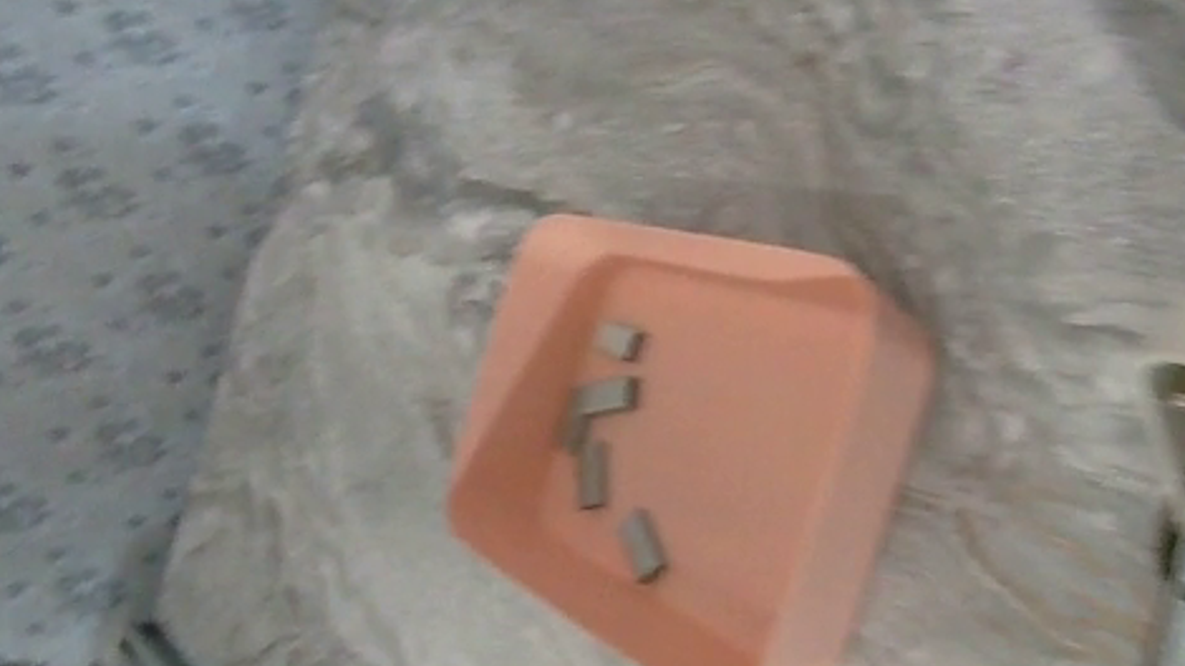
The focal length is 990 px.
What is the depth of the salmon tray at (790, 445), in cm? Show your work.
Actual size ≈ 13.3 cm
Edge pixels: (617, 649), (748, 243)
Size in pixels = √((748 − 617)² + (649 − 243)²) = 427 px
Depth = focal length × actual size ÷ size in pixels = 990 × 13.3 ÷ 427 = 30.8 cm
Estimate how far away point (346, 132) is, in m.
0.646
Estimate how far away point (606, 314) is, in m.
0.407
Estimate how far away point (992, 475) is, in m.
0.275
